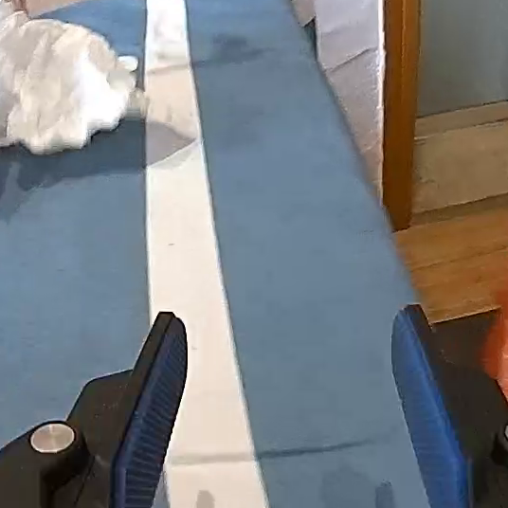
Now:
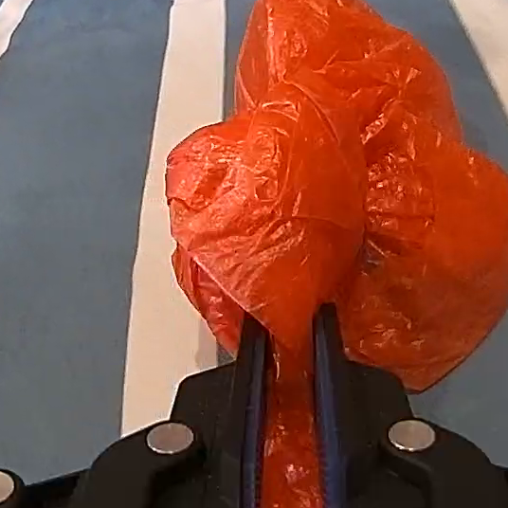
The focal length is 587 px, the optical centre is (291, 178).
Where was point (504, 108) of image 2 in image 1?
[146, 176]
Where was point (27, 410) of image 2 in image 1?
out of view
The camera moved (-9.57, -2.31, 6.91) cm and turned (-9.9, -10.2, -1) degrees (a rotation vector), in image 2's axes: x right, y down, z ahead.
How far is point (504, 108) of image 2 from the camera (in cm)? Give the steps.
In image 1: (146, 176)
Lens distortion: too large to triangulate
Estimated depth ≈ 20.0 cm
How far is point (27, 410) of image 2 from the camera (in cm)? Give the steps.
In image 1: out of view, so can't triangulate
Estimated depth ≈ 15.5 cm
